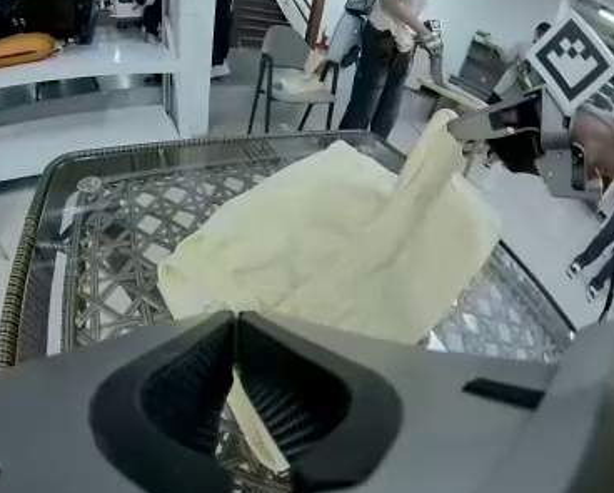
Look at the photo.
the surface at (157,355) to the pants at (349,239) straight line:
22.4 cm.
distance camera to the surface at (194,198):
28.6 cm.
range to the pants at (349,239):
27.0 cm.
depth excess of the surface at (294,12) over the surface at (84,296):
315.7 cm.
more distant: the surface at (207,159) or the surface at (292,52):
The surface at (292,52).
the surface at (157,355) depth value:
6.8 cm.
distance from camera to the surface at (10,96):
69.1 cm.
